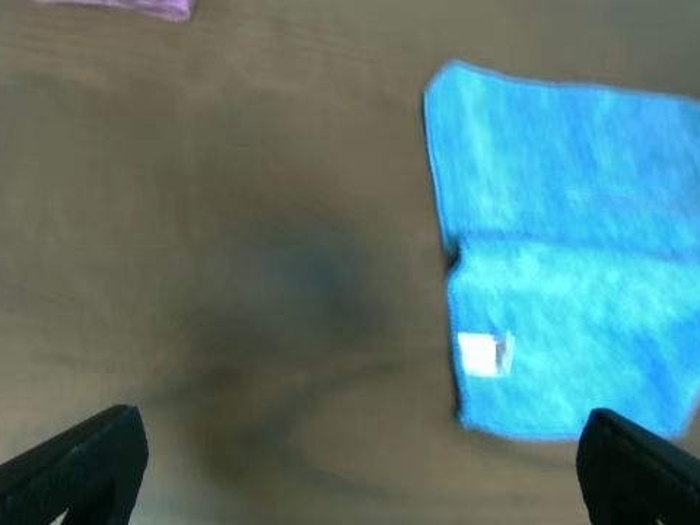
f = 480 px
Q1. Check the distance from my fingertips to the cloth at pixel column 605, row 199. [cm] No need to be exact.
A1. Close to 33 cm.

